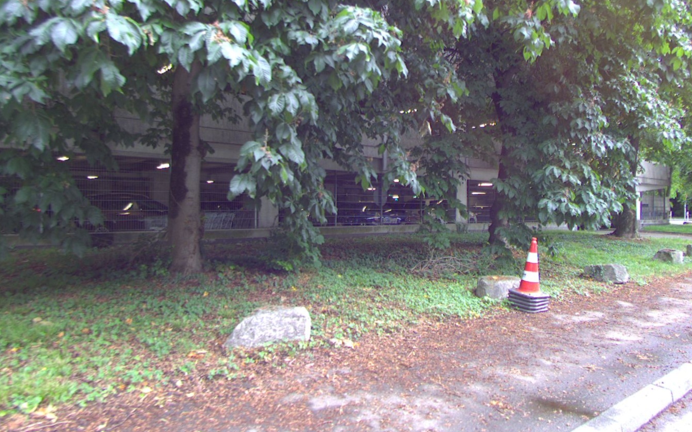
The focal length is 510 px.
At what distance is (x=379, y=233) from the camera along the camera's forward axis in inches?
599

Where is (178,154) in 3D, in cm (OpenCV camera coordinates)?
(-227, -80, 690)

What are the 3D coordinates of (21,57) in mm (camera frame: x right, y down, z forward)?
(-2076, -975, 3239)

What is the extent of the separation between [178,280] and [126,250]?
1574mm

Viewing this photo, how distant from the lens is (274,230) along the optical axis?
766cm

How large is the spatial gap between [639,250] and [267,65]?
1416cm

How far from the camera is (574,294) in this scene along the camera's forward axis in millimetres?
8009

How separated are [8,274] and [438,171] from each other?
6.79 m

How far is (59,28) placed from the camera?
8.64 ft

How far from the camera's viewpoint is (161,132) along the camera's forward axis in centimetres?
750

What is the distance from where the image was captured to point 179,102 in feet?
22.3

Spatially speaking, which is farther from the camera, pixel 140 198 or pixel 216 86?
pixel 140 198

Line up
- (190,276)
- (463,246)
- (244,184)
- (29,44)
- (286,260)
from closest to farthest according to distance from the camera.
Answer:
1. (29,44)
2. (244,184)
3. (190,276)
4. (286,260)
5. (463,246)

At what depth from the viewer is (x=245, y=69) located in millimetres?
3096

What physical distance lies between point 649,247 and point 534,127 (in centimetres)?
742

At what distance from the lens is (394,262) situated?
9425mm

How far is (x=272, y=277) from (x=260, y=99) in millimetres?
4189

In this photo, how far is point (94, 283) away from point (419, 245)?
25.2ft

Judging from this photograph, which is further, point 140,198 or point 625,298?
point 140,198

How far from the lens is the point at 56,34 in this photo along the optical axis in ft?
8.55

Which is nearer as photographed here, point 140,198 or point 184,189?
point 184,189

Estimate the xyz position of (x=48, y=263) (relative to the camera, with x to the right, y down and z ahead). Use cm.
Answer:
(-384, 59, 661)

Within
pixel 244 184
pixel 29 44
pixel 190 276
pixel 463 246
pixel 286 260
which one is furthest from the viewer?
pixel 463 246
